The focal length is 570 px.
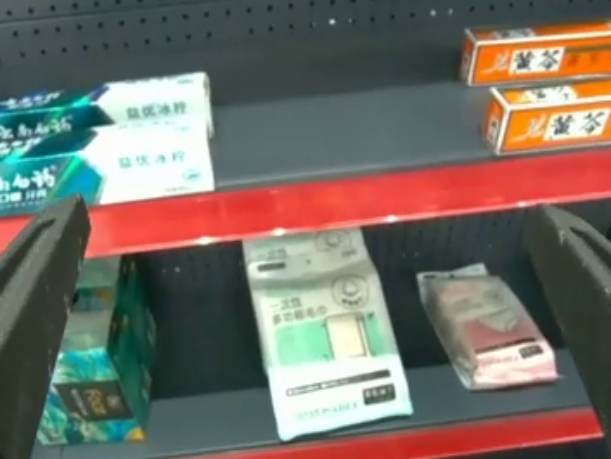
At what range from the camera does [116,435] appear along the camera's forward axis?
2.222ft

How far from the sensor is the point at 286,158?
1.548 feet

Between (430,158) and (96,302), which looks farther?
(96,302)

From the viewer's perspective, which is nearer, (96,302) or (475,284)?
(96,302)

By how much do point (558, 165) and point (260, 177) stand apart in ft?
0.794

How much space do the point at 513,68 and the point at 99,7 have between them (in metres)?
0.440

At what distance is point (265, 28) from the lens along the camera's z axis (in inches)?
26.18

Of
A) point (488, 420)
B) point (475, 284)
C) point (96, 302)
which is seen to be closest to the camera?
point (96, 302)

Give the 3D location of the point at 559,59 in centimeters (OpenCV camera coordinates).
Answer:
(24.5, -16.3, 56.5)

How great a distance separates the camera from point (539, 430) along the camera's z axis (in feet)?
2.452

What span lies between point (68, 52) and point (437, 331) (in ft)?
2.011

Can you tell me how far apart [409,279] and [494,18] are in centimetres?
40.4

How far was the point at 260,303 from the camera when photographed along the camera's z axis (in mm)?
737

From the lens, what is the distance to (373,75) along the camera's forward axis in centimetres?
59.6

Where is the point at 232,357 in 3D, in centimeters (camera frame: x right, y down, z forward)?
(-10.3, 18.3, 79.7)

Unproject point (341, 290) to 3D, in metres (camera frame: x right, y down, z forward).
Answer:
(0.048, 0.082, 0.761)

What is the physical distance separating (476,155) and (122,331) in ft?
1.412

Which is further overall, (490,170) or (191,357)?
(191,357)

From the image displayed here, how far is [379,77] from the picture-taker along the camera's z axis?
1.954 ft

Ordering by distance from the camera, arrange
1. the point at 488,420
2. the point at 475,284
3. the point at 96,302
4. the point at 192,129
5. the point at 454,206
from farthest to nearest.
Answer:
the point at 475,284
the point at 488,420
the point at 96,302
the point at 454,206
the point at 192,129

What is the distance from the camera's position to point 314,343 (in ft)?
2.371

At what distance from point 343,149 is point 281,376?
1.116ft

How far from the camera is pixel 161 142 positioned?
16.32 inches
